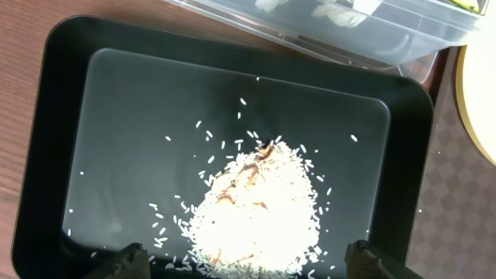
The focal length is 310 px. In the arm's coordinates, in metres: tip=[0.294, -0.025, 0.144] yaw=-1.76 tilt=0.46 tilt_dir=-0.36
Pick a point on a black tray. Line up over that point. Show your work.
Black tray: at (137, 80)
Where the gripper would land: (227, 191)
Offset right in the image ≈ -0.073 m
Offset up in the image ≈ 0.087 m
Image right, in the arm's axes = (cos(yaw), sin(yaw)) = (cos(-1.76), sin(-1.76)) = (-0.188, -0.982)
Image up, in the arm's axes = (-sin(yaw), cos(yaw)) = (0.982, -0.188)
Move = offset right × image right + offset up × image up = -0.073 × (-0.188, -0.982) + 0.087 × (0.982, -0.188) = (0.099, 0.055) m
Target = tip + move = (0.294, -0.025) + (0.099, 0.055) = (0.393, 0.030) m
Distance to move = √(0.099² + 0.055²) = 0.113 m
Lined up before moving (within 0.02 m)? 0.113 ≥ 0.02, so no
